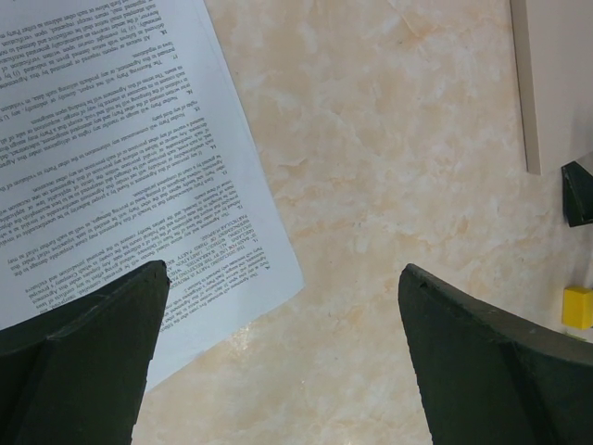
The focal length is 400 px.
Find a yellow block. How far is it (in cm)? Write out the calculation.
Position in the image: (579, 296)
Endpoints: (577, 327), (580, 287)
Size in the image = sqrt((580 - 577)^2 + (327 - 287)^2) = 40 px
Real size ≈ 5.5 cm
Distance from the camera = focal length * real size / size in the image = 400 * 5.5 / 40 = 55.0 cm
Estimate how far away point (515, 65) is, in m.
0.440
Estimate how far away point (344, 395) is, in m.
0.394
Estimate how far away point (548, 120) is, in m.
0.458
